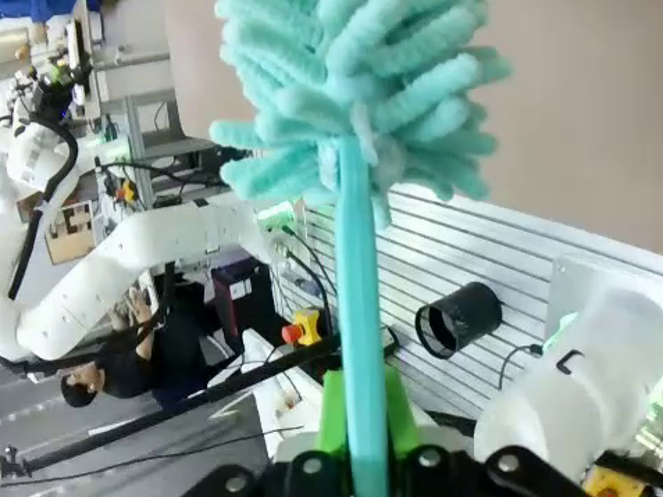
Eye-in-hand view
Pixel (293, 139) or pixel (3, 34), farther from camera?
Pixel (3, 34)

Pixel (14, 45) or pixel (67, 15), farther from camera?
Pixel (14, 45)

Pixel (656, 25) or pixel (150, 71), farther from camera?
Pixel (150, 71)

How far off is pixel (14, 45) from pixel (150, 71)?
3.03 meters

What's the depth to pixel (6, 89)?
4.86 meters

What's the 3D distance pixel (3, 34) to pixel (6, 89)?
0.69 meters

